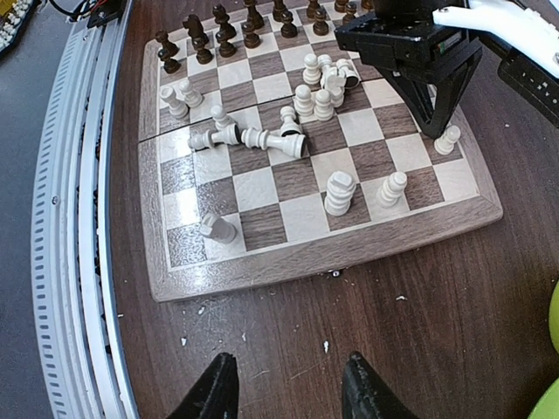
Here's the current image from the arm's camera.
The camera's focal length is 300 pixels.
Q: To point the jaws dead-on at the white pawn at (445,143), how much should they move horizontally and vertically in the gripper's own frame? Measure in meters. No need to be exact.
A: Right by 0.12 m, then up by 0.05 m
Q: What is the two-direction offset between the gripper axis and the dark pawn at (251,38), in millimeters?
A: Left by 34 mm, then up by 134 mm
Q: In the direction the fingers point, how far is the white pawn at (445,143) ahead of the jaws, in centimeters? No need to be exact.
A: About 14 cm
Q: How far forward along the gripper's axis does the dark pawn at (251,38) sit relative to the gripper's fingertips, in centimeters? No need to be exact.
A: About 23 cm
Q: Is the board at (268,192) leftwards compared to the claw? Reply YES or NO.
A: YES
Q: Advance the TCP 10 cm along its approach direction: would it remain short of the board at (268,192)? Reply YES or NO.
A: YES
